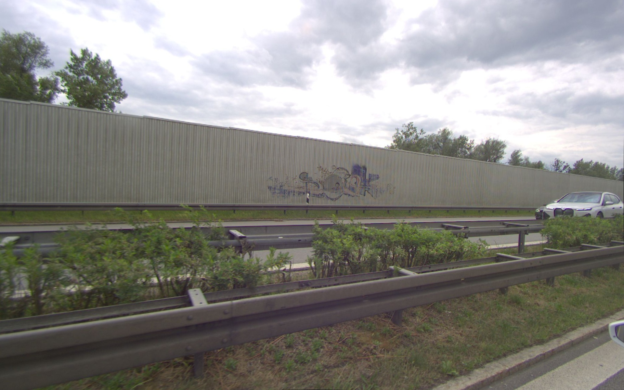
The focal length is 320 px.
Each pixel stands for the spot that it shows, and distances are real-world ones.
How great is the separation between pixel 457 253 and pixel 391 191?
19.0 metres

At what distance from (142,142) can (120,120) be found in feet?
4.07

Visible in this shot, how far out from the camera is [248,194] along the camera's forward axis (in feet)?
57.5

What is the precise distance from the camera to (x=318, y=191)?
65.0 ft

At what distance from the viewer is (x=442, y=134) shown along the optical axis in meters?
75.0

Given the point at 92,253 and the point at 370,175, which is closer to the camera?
the point at 92,253

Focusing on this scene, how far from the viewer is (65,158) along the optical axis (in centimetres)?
1344

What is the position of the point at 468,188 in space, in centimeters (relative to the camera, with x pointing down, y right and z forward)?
(-68, 1330, 2766)

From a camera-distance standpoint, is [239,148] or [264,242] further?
[239,148]

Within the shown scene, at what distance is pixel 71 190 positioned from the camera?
13.5 metres

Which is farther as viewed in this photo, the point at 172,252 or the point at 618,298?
the point at 618,298

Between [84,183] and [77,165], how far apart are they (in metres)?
0.77

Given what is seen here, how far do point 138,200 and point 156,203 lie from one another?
1.98m

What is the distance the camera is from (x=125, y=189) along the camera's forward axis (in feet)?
47.8

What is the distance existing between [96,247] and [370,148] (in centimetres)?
2029

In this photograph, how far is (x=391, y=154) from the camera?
22.8 m

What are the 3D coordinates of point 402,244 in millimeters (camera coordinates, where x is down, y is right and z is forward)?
(589, 1135, 4142)

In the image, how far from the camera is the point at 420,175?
2443 centimetres

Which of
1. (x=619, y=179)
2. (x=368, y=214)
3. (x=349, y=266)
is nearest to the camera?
(x=349, y=266)

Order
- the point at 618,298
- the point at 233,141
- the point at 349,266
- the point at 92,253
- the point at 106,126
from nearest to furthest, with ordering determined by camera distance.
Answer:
the point at 92,253
the point at 349,266
the point at 618,298
the point at 106,126
the point at 233,141

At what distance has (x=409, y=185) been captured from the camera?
942 inches

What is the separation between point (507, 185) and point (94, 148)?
32944 millimetres

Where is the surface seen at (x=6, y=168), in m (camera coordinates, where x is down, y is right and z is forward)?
(-1.09, -12.03, 12.49)
